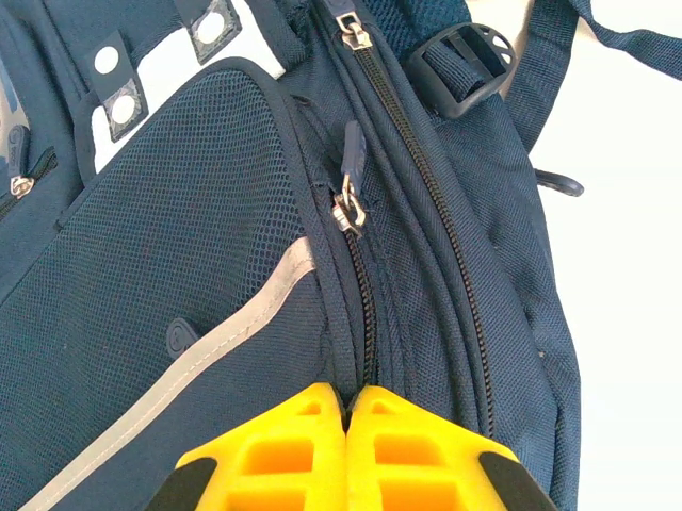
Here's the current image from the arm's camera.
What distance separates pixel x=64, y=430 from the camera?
About 18.1 cm
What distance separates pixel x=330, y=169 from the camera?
About 13.1 cm
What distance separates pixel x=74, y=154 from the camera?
About 21.4 cm
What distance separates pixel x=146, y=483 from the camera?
About 15.3 cm
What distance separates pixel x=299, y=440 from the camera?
About 7.1 cm
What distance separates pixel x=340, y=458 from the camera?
About 6.3 cm
